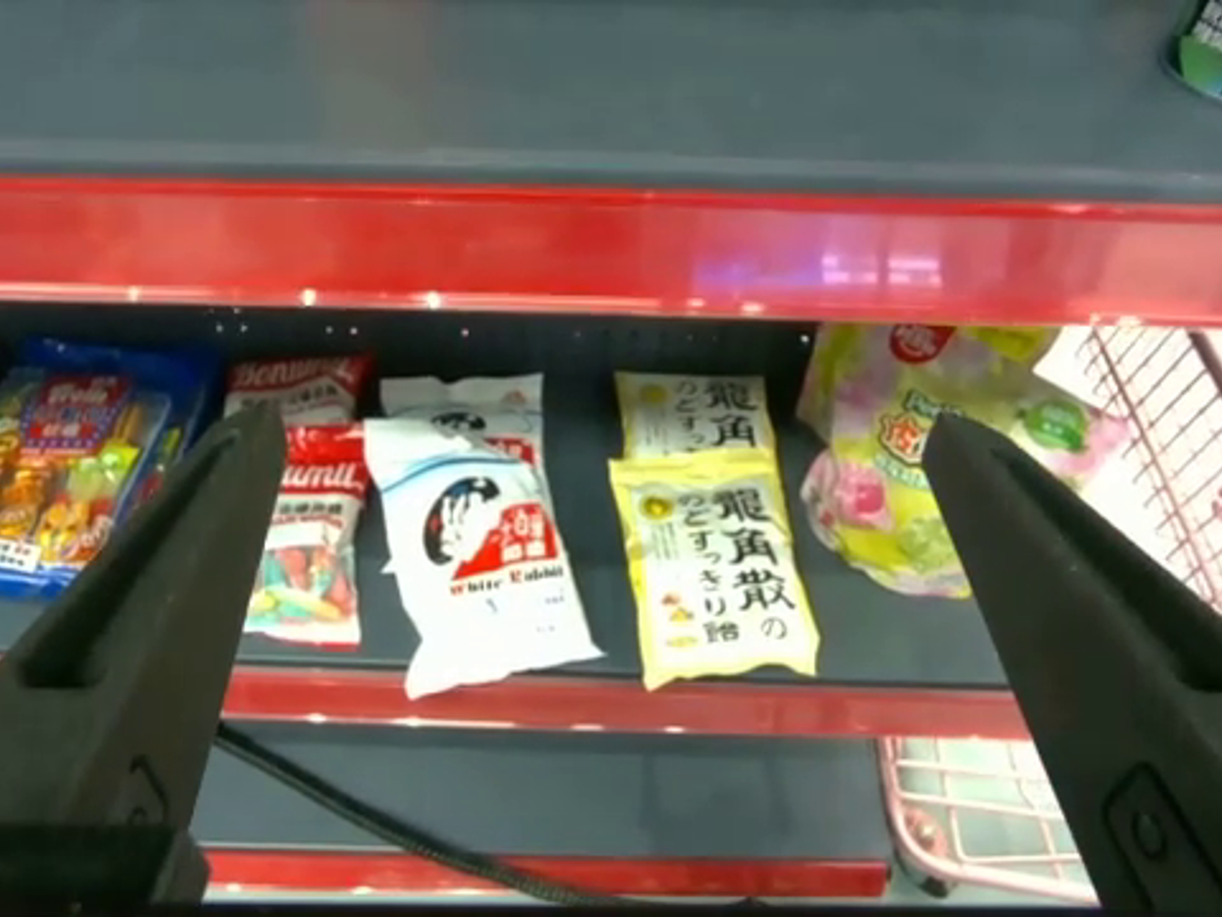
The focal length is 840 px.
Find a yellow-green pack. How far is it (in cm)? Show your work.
Location: (729, 622)
Opposite edges: (633, 581), (791, 555)
Span in pixels = √((791 − 633)² + (581 − 555)²) = 160 px
True span ≈ 10.2 cm
Distance = focal length × true span ÷ span in pixels = 840 × 10.2 ÷ 160 = 53.5 cm
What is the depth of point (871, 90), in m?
0.24
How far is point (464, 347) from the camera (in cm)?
61.8
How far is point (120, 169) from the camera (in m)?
0.23
